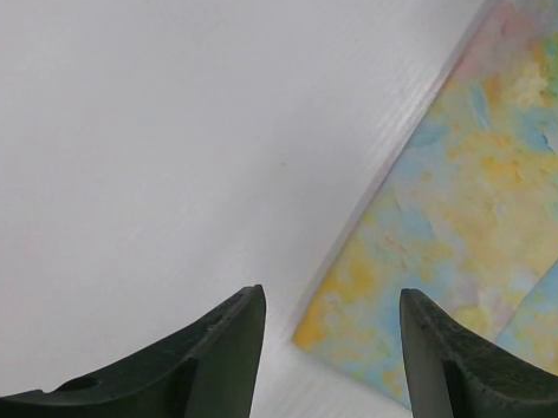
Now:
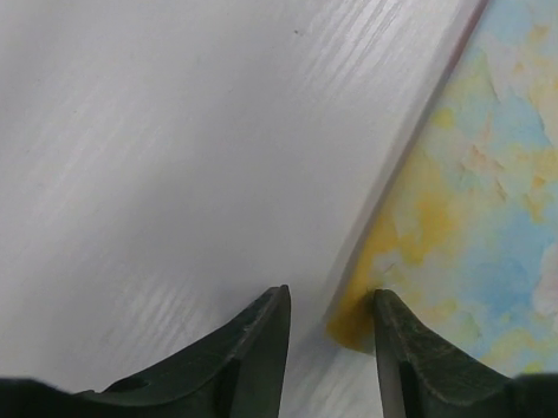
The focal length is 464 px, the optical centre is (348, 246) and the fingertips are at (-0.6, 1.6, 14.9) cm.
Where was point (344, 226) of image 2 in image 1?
[307, 275]
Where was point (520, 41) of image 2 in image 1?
[415, 180]
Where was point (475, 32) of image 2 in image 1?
[388, 174]
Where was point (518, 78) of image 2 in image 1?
[414, 199]
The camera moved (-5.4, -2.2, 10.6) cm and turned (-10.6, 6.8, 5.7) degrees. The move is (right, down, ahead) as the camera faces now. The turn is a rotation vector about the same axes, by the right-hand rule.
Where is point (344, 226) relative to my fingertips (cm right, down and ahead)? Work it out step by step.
Match in image 1: (307, 275)
Lens distortion: small
With the camera's turn undone = (307, 275) rotated by (10.6, -6.8, -5.7) degrees = (249, 195)
Parallax in x = 249 − 344 = -95 px
Pixels from centre = 249 − 348 = -99 px
Depth = (focal length × move right − pixels from centre × move ahead) ÷ parallax = (464 × (-5.4) − (-99) × 10.6) ÷ (-95) = (-2505.6 − (-1049.4)) ÷ (-95) = -1456.2 ÷ (-95) = 15.3 cm
Right of the camera = (x − centre x) × depth ÷ focal length = (344 − 348) × 15.3 ÷ 464 = -0.1 cm
Down from the camera = (y − centre y) × depth ÷ focal length = (226 − 246) × 15.3 ÷ 464 = -0.7 cm
Offset = (right, down, depth) − fingertips = (-0.1, -0.7, 15.3) − (-0.6, 1.6, 14.9) = (0.5, -2.3, 0.4) cm
Between the fingers? no
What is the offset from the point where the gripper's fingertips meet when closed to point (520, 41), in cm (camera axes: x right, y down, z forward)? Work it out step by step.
Match in image 1: (415, 180)
Lens distortion: small
With the camera's turn undone = (415, 180) rotated by (10.6, -6.8, -5.7) degrees = (350, 86)
Parallax in x = 350 − 520 = -170 px
Pixels from centre = 350 − 348 = 2 px
Depth = (focal length × move right − pixels from centre × move ahead) ÷ parallax = (464 × (-5.4) − 2 × 10.6) ÷ (-170) = (-2505.6 − 21.2) ÷ (-170) = -2526.8 ÷ (-170) = 14.9 cm
Right of the camera = (x − centre x) × depth ÷ focal length = (520 − 348) × 14.9 ÷ 464 = 5.5 cm
Down from the camera = (y − centre y) × depth ÷ focal length = (41 − 246) × 14.9 ÷ 464 = -6.6 cm
Offset = (right, down, depth) − fingertips = (5.5, -6.6, 14.9) − (-0.6, 1.6, 14.9) = (6.1, -8.2, 0.0) cm
Between the fingers? no
